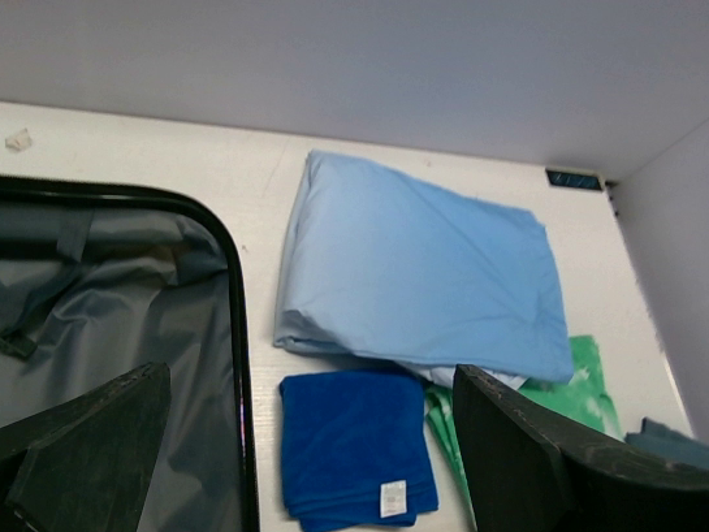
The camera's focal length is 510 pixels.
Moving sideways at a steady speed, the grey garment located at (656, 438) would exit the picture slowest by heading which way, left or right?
left
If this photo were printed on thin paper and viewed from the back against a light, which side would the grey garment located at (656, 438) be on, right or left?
left
